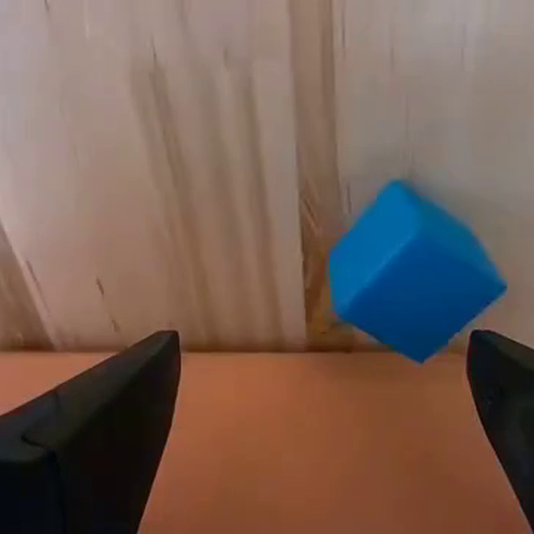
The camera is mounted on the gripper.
<question>How far up or down in the gripper frame must the TCP shift to be aligned with the little blue block @ (414,273)? Report lengths in meters. Return JSON. Use signs: + is up.</question>
<answer>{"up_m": 0.017}</answer>
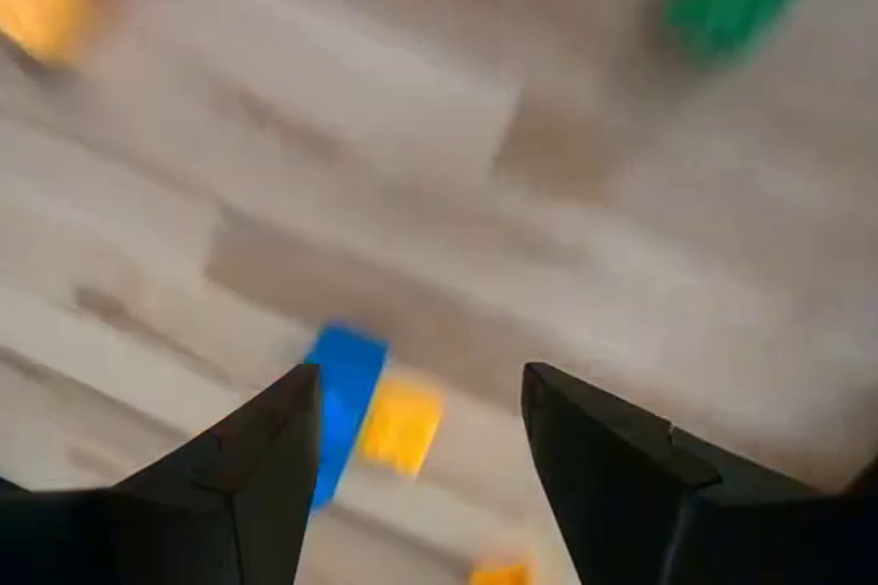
<question>How far up or down in the gripper frame must the TCP shift to be aligned with the blue block @ (340,408)? Report lengths in meters. Return JSON. Positive means up.</question>
<answer>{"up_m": -0.058}</answer>
